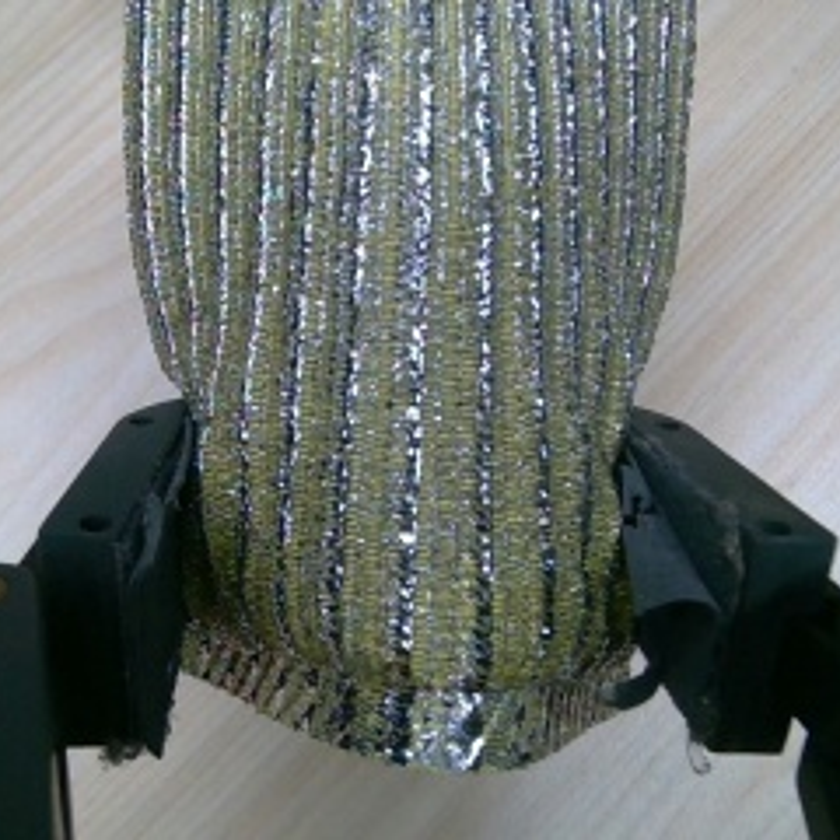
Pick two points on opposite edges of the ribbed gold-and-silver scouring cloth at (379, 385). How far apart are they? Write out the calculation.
Actual size ≈ 5.2 cm
Endpoints: (180, 385), (631, 385)
Size in pixels = 631 - 180 = 451 px
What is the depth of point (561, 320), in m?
0.08
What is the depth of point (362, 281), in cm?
7.8
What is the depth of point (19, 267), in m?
0.20
